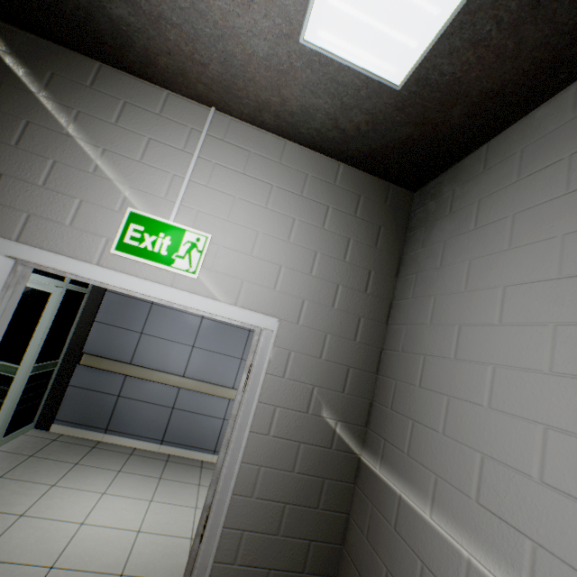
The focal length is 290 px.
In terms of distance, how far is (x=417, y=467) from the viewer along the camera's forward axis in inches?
52.9

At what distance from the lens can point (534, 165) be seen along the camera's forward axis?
1.24 meters

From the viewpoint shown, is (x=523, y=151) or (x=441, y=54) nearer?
(x=441, y=54)

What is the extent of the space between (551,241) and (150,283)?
72.5 inches

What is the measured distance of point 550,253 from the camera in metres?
1.06

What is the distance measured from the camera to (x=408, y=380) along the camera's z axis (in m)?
1.58

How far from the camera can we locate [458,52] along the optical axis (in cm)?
118

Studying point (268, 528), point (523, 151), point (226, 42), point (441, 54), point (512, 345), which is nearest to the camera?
point (512, 345)

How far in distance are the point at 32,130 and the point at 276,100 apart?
1.37 metres

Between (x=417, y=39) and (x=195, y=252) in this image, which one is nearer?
(x=417, y=39)

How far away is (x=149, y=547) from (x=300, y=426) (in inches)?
85.1

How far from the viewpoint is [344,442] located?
5.84ft

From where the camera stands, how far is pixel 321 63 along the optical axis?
1.38 m

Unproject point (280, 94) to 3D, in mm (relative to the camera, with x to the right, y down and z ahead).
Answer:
(-43, -1084, 1610)

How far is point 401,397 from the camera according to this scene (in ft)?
5.24

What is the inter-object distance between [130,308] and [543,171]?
195 inches

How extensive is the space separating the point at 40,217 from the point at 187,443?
4.06m

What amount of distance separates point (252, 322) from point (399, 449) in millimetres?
1035

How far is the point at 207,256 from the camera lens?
173cm

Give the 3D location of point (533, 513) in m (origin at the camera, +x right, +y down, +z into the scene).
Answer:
(0.74, 0.68, 0.88)

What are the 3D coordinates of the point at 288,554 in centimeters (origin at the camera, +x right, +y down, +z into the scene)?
(0, 150, 162)

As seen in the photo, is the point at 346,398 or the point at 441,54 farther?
the point at 346,398

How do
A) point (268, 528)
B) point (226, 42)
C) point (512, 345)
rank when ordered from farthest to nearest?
1. point (268, 528)
2. point (226, 42)
3. point (512, 345)
